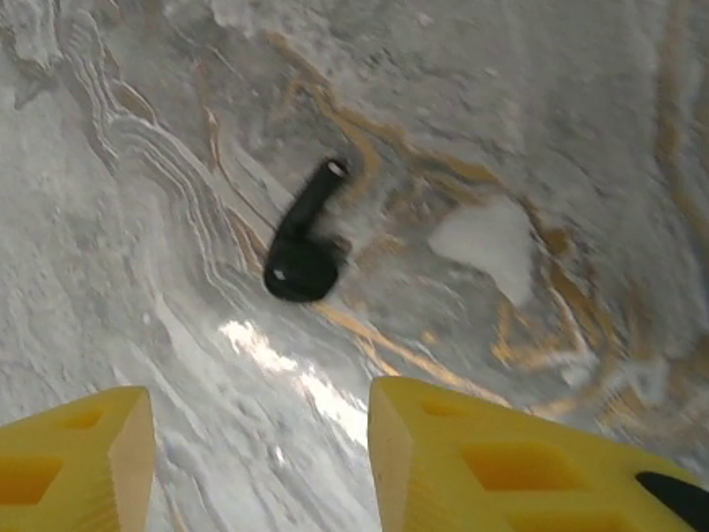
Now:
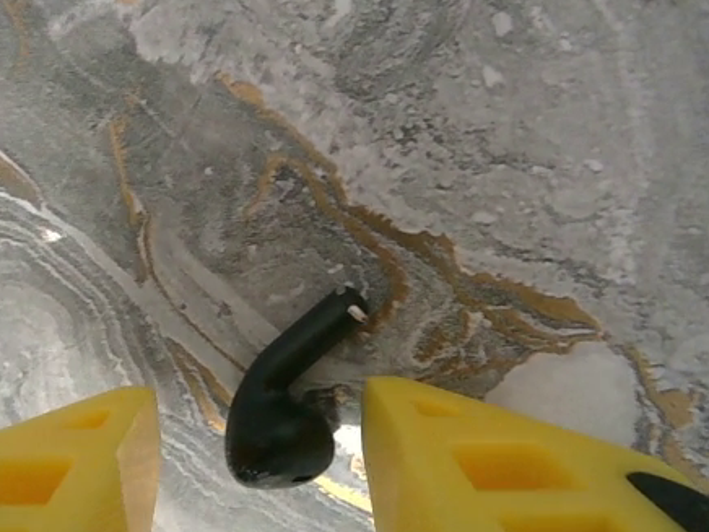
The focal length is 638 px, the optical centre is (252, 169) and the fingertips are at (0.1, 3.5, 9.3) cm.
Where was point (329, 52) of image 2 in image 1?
[325, 11]
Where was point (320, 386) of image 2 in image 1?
[323, 237]
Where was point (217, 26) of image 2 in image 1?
[260, 1]
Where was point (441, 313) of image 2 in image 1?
[397, 179]
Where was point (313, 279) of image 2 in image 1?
[316, 161]
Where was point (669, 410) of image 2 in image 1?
[551, 242]
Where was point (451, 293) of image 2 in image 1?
[403, 165]
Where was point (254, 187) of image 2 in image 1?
[281, 101]
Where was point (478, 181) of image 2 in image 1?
[418, 87]
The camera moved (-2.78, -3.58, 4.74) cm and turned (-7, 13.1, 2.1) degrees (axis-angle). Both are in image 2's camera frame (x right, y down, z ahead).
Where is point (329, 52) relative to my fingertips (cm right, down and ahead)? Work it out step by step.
Same point in image 1: (325, 11)
Lens distortion: small
Without the rotation = (325, 11) rotated by (7, -13.1, -2.1) degrees = (171, -75)
Shift in x = 171 − 329 = -158 px
Pixels from centre = 171 − 252 = -81 px
Depth = (focal length × move right − pixels from centre × move ahead) / shift = (638 × (-2.78) − (-81) × 4.74) / (-158) = (-1773.64 − (-383.94)) / (-158) = -1389.7 / (-158) = 8.8 cm
Right of the camera = (x − centre x) × depth / focal length = (329 − 252) × 8.8 / 638 = 1.1 cm
Down from the camera = (y − centre y) × depth / focal length = (52 − 169) × 8.8 / 638 = -1.6 cm
Offset = (right, down, depth) − fingertips = (1.1, -1.6, 8.8) − (0.1, 3.5, 9.3) = (1.0, -5.1, -0.5) cm
Would the fingertips close on that exact spot? no
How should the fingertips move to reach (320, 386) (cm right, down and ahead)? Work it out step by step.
Same point in image 1: (323, 237)
Lens distortion: small
Without the rotation = (323, 237) rotated by (7, -13.1, -2.1) degrees = (177, 159)
Shift in y = 159 − 386 = -227 px
Pixels from centre = 159 − 169 = -10 px
Depth = (focal length × move down − pixels from centre × move ahead) / shift = (638 × (-3.58) − (-10) × 4.74) / (-227) = (-2284.04 − (-47.4)) / (-227) = -2236.64 / (-227) = 9.9 cm
Right of the camera = (x − centre x) × depth / focal length = (320 − 252) × 9.9 / 638 = 1.1 cm
Down from the camera = (y − centre y) × depth / focal length = (386 − 169) × 9.9 / 638 = 3.4 cm
Offset = (right, down, depth) − fingertips = (1.1, 3.4, 9.9) − (0.1, 3.5, 9.3) = (1.0, -0.1, 0.6) cm
Would the fingertips close on that exact spot? maybe
